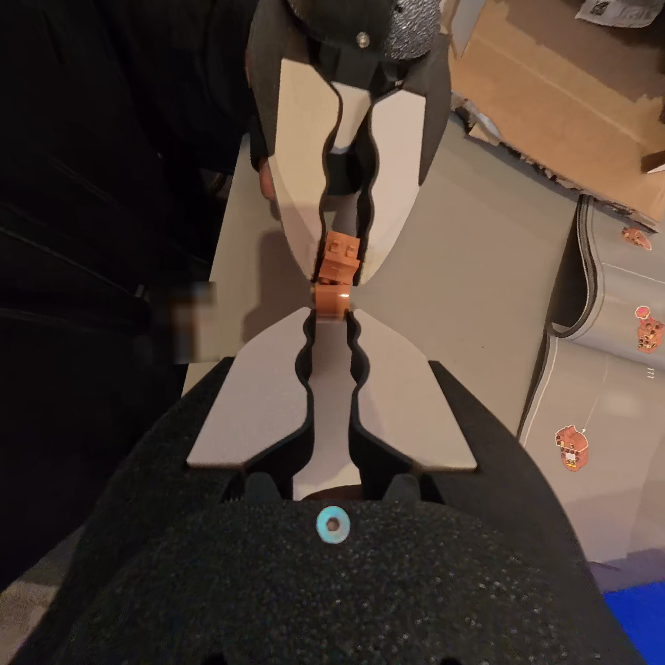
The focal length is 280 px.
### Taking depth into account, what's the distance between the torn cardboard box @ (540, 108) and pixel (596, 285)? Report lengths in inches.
6.7 in

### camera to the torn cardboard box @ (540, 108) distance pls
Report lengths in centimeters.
25.2 cm

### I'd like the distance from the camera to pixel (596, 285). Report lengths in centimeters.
21.8 cm

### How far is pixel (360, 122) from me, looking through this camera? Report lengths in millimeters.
151 mm

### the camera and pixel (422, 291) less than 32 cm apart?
yes

